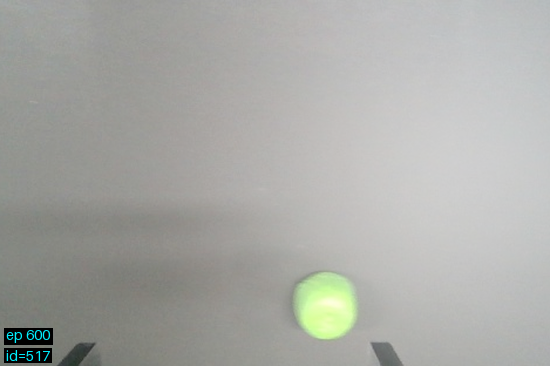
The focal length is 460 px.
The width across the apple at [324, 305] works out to 80 mm.
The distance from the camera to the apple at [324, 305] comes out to 522 mm.
